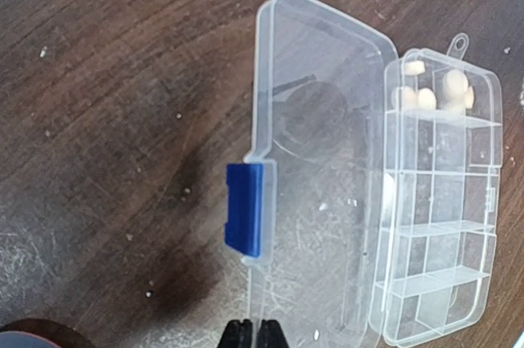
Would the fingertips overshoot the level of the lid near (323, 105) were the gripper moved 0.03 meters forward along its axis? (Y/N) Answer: N
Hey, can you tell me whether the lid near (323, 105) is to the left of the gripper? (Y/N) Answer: N
